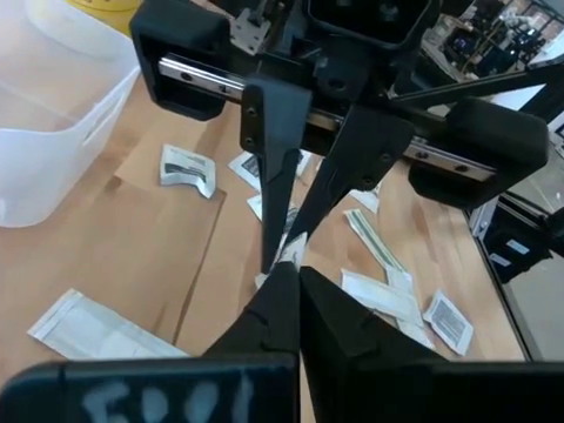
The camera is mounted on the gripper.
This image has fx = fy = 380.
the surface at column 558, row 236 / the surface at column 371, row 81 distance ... 71 cm
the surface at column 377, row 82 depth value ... 18 cm
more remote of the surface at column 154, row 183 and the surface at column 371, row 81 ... the surface at column 154, row 183
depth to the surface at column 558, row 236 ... 70 cm
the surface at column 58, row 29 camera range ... 27 cm
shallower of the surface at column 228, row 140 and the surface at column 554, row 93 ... the surface at column 228, row 140
